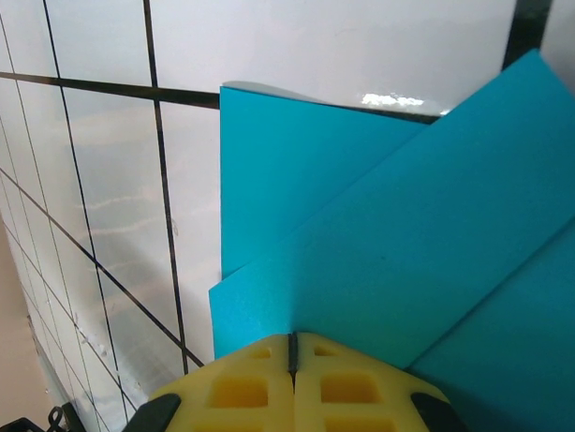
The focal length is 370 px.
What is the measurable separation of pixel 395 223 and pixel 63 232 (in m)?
0.26

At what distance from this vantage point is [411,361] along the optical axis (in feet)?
0.23

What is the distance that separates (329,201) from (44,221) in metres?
0.30

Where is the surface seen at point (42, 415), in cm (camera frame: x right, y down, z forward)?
(-46.9, 38.2, 69.8)

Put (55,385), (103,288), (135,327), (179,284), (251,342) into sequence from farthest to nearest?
(55,385)
(103,288)
(135,327)
(179,284)
(251,342)

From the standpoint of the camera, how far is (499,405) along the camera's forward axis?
0.06 meters

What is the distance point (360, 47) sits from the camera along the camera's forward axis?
0.204 feet

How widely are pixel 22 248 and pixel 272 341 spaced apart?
1.591 feet

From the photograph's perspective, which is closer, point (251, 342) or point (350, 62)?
point (350, 62)

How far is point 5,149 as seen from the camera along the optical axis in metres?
0.35

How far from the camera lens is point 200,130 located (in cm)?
10.2

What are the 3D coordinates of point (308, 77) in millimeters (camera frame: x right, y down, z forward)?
(4, -27, 71)

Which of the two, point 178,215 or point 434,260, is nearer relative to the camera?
point 434,260

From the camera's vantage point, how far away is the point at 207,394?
6.4 centimetres

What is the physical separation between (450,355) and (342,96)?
0.164ft

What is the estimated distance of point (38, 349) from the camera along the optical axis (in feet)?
2.03

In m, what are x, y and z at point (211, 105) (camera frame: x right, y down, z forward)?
(-0.020, -0.029, 0.096)

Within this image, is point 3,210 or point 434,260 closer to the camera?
point 434,260

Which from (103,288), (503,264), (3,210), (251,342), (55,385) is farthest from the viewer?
(55,385)

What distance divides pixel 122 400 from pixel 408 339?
0.26 m

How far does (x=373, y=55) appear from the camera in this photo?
0.06m

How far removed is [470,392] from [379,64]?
5.8 centimetres

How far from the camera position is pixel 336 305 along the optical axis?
8.0 centimetres
